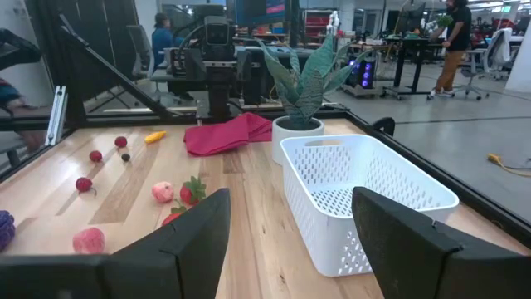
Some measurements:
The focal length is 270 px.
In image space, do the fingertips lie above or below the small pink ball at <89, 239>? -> above
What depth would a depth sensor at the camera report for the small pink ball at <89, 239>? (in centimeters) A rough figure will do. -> about 29 centimeters
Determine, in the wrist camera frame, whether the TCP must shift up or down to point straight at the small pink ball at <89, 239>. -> down
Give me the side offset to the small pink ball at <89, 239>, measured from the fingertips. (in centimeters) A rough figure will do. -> 21 centimeters to the left
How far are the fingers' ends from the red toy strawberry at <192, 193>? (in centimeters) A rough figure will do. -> about 31 centimeters
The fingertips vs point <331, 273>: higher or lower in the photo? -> higher
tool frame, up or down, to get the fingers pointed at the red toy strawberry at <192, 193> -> down
